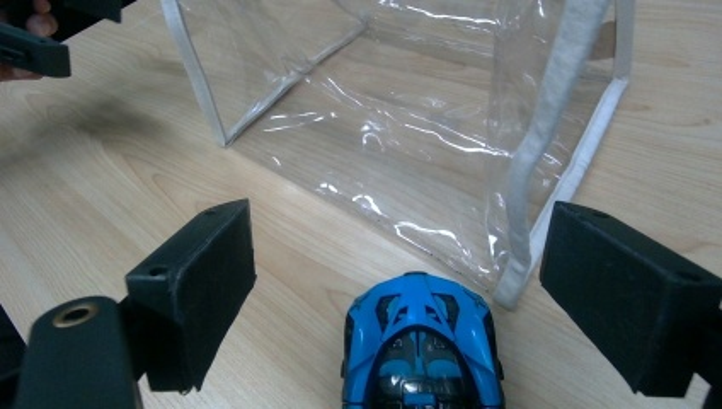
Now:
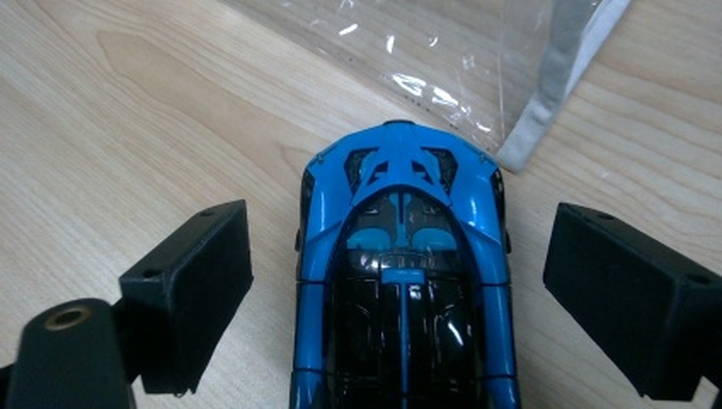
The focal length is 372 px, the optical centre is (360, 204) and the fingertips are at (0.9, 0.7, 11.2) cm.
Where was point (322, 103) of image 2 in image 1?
[358, 255]
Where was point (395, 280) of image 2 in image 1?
[414, 402]
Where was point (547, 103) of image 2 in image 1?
[521, 261]
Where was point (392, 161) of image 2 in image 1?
[411, 305]
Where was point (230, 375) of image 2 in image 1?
out of view
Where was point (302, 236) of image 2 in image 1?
[345, 366]
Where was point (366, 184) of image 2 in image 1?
[392, 324]
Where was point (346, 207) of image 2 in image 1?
[378, 342]
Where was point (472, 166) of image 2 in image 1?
[470, 309]
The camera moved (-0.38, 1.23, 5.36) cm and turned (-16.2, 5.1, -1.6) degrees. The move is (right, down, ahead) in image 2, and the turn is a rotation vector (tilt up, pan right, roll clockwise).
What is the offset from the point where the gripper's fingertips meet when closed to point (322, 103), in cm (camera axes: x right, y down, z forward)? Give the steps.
Same point in image 1: (358, 255)
Lens distortion: small
With the camera's turn undone = (358, 255) rotated by (16.2, -5.1, 1.6) degrees = (325, 148)
Disparity in y = 148 - 103 = 45 px
Pixels from centre = 148 - 204 = -56 px
Depth = (focal length × move down - pixels from centre × move ahead) / disparity = (372 × 1.23 - (-56) × 5.36) / 45 = (457.56 - (-300.16)) / 45 = 757.72 / 45 = 16.8 cm
Right of the camera = (x - centre x) × depth / focal length = (322 - 360) × 16.8 / 372 = -1.7 cm
Down from the camera = (y - centre y) × depth / focal length = (103 - 204) × 16.8 / 372 = -4.6 cm
From the fingertips = (right, down, depth) - fingertips = (-1.7, -4.6, 16.8) - (0.9, 0.7, 11.2) = (-2.6, -5.3, 5.6) cm
Would the fingertips close on that exact spot? no
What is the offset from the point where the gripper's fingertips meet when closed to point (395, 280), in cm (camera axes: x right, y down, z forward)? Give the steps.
Same point in image 1: (414, 402)
Lens distortion: small
With the camera's turn undone = (414, 402) rotated by (16.2, -5.1, 1.6) degrees = (373, 282)
Disparity in x = 373 - 395 = -22 px
Pixels from centre = 373 - 360 = 13 px
Depth = (focal length × move right - pixels from centre × move ahead) / disparity = (372 × (-0.38) - 13 × 5.36) / (-22) = (-141.36 - 69.68) / (-22) = -211.04 / (-22) = 9.6 cm
Right of the camera = (x - centre x) × depth / focal length = (395 - 360) × 9.6 / 372 = 0.9 cm
Down from the camera = (y - centre y) × depth / focal length = (280 - 204) × 9.6 / 372 = 2.0 cm
From the fingertips = (right, down, depth) - fingertips = (0.9, 2.0, 9.6) - (0.9, 0.7, 11.2) = (0.0, 1.3, -1.6) cm
Would the fingertips close on that exact spot? yes
